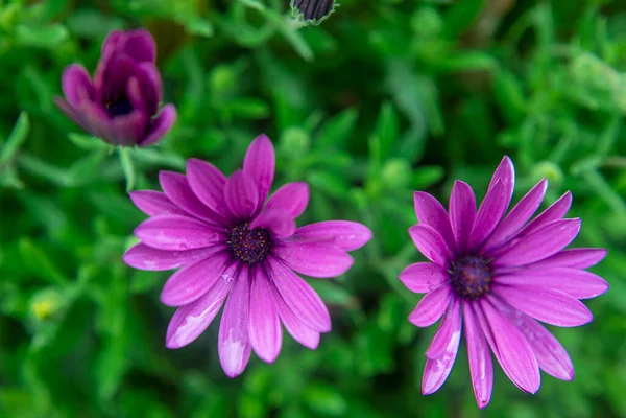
Along the viewing direction, how far away is pixel (x=193, y=178)? [cm] Use a full sentence. Along the camera's viewing axis, pixel (x=193, y=178) is 21.0 cm out.
How far away from the viewer does the pointed petal at pixel (x=236, y=327) sit? [cm] Use a full sentence. The picture puts the pointed petal at pixel (x=236, y=327) at a depth of 21.8 cm.
How far off is the magenta petal at pixel (x=558, y=281) from the pointed petal at pixel (x=236, y=327)? [cm] Reply in plain English. Straight-line distance, the pointed petal at pixel (x=236, y=327) to the magenta petal at pixel (x=558, y=281): 7.9 cm.
